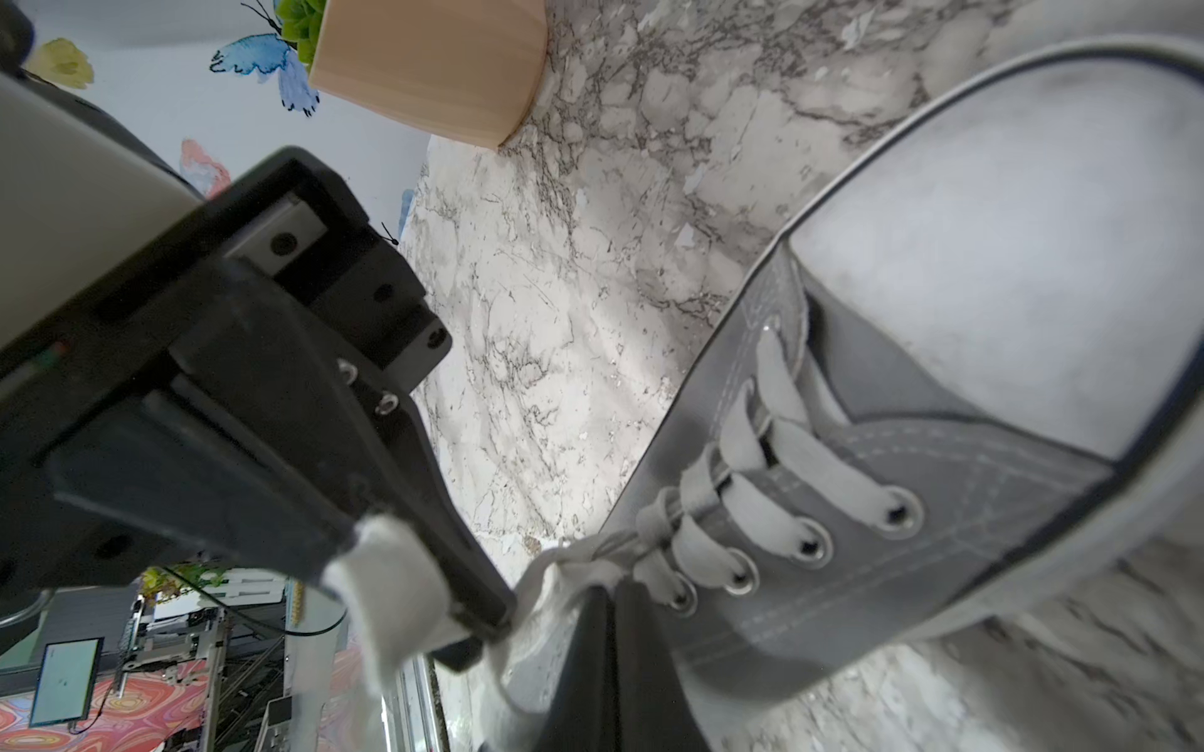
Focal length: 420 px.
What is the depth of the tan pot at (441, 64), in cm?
25.5
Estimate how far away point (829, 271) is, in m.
0.09
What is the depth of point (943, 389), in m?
0.07
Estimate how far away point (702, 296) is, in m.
0.17
